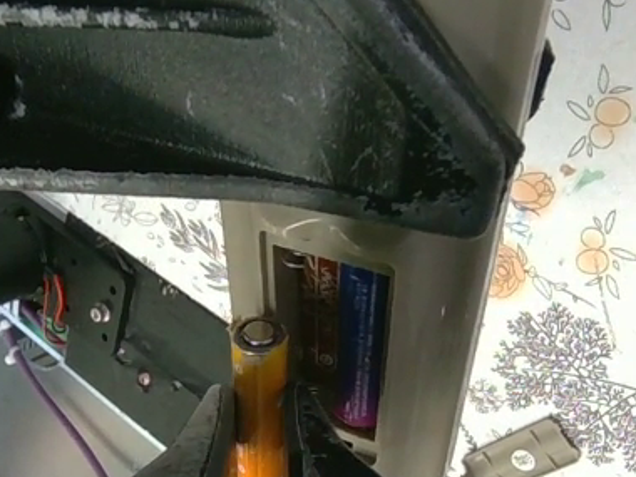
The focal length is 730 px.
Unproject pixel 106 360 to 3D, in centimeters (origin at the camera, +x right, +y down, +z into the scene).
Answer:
(-15.2, 8.8, 50.4)

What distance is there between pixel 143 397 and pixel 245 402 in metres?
0.380

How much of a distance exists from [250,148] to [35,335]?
1.665 feet

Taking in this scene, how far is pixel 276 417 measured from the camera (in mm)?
137

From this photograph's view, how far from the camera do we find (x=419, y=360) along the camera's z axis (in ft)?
0.421

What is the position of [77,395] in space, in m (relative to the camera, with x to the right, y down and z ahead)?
(-0.185, 0.121, 0.537)

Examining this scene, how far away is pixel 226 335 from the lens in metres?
0.438

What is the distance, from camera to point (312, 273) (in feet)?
0.415

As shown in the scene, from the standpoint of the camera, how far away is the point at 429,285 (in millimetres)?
118

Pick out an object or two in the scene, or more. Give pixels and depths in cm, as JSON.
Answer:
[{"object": "small grey battery cover", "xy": [519, 456], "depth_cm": 35.1}, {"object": "orange battery", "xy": [260, 399], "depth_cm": 13.4}, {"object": "dark purple battery", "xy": [362, 343], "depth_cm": 13.0}]

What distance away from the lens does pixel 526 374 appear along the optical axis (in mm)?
340

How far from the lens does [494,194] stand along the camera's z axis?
0.091m

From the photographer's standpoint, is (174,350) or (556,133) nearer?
(556,133)

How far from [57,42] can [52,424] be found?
0.533 m

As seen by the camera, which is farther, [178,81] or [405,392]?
[405,392]

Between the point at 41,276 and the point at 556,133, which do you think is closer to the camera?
the point at 556,133

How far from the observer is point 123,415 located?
51.1cm
